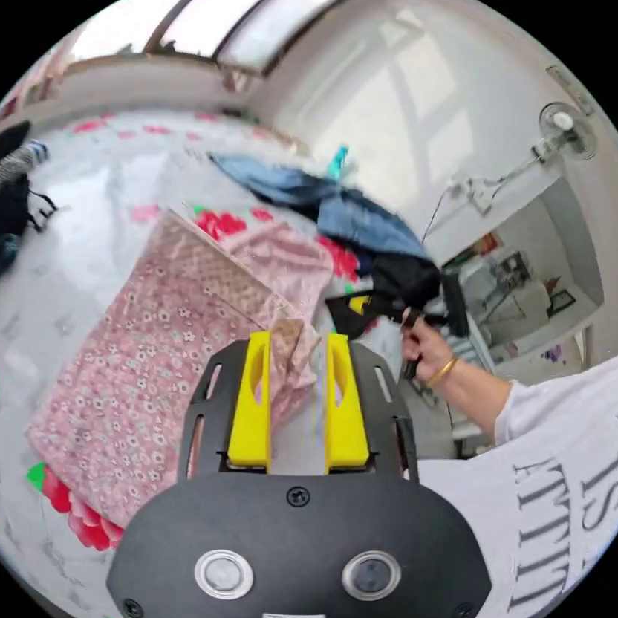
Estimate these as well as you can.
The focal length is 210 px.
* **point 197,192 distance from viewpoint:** 0.483 metres
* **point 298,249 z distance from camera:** 0.503 metres
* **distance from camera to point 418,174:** 1.188 metres
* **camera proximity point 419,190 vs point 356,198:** point 356,198
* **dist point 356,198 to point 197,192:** 0.568 metres
